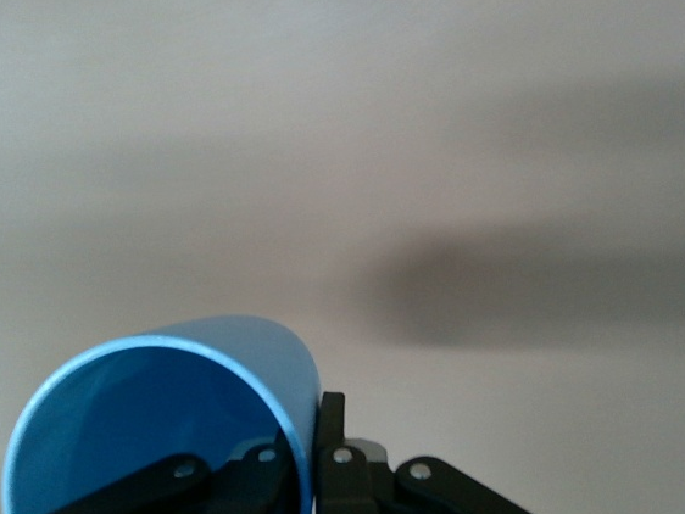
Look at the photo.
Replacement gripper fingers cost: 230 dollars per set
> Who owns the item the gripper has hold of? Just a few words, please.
Can't tell from the photo
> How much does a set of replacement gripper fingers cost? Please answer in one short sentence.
A set of replacement gripper fingers costs 230 dollars.
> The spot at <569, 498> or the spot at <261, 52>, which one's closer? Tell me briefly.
Going with the spot at <261, 52>.
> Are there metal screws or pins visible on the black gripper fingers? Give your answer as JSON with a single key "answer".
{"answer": "yes"}
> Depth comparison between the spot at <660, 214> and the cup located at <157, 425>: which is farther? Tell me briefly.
The spot at <660, 214> is deeper.
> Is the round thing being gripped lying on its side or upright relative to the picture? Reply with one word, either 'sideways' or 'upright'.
Sideways
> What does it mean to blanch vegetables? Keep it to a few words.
Boil briefly, then chill in ice water
